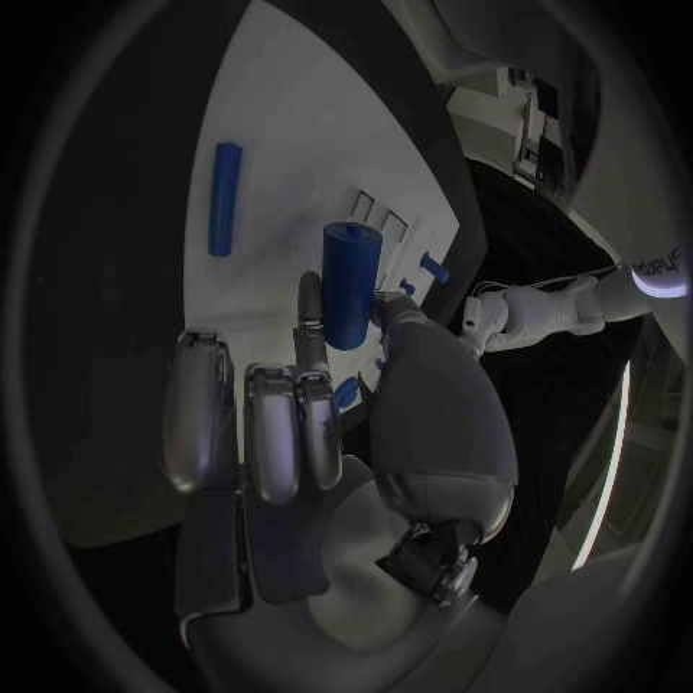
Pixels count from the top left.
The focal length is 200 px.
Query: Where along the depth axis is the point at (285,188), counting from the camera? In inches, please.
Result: 4.5 in
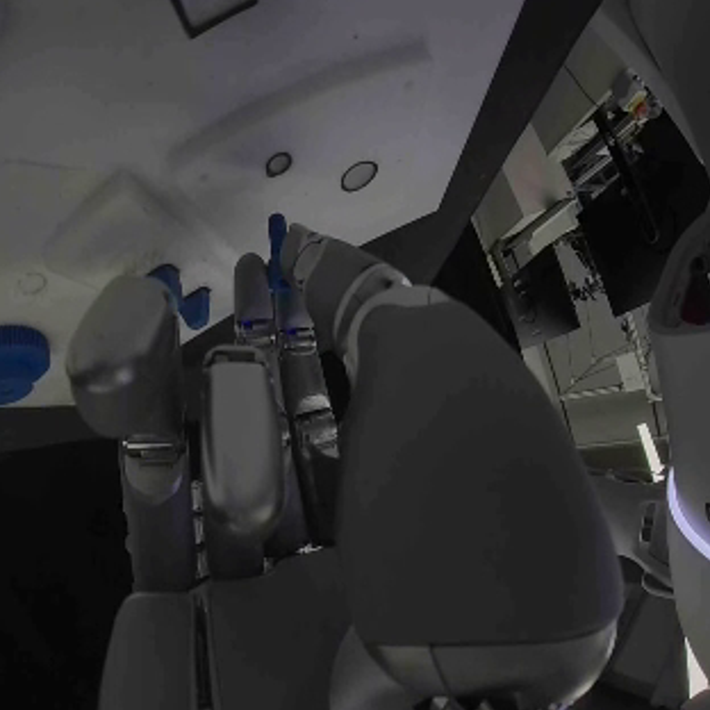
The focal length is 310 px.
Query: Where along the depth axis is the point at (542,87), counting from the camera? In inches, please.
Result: 6.1 in
